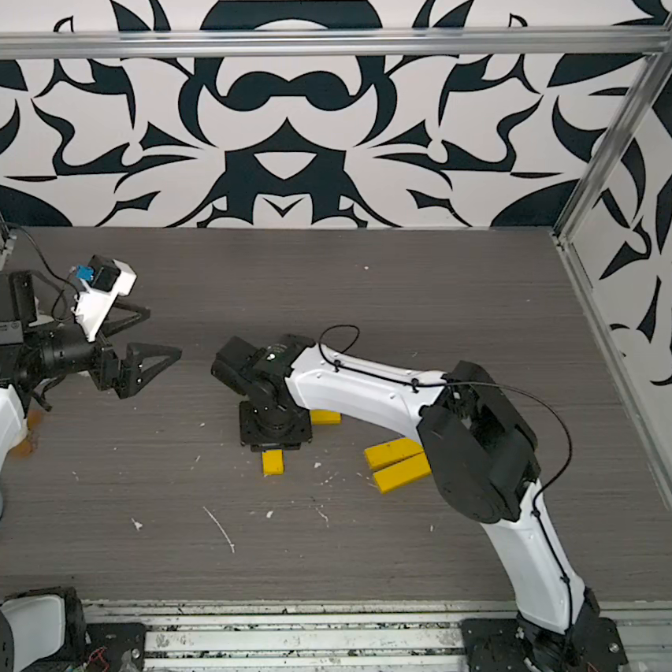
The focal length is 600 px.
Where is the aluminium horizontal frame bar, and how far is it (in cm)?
(46, 42), 94.9 cm
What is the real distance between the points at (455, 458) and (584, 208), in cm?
88.1
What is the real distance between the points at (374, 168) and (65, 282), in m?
0.71
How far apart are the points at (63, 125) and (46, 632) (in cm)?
81.0
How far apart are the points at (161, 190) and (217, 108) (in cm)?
22.1
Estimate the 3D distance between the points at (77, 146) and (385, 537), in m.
0.84
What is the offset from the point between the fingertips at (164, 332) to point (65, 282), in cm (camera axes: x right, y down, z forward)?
-8.8, -6.2, -11.5
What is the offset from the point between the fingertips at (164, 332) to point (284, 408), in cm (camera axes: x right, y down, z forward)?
15.1, 8.6, -5.3
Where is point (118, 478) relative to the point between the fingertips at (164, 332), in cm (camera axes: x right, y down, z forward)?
-9.3, 23.2, 15.0
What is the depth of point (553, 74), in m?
1.01
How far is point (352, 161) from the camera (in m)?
1.14
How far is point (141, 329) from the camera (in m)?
0.78
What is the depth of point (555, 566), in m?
0.62
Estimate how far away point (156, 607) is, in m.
0.82
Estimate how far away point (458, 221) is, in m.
1.27
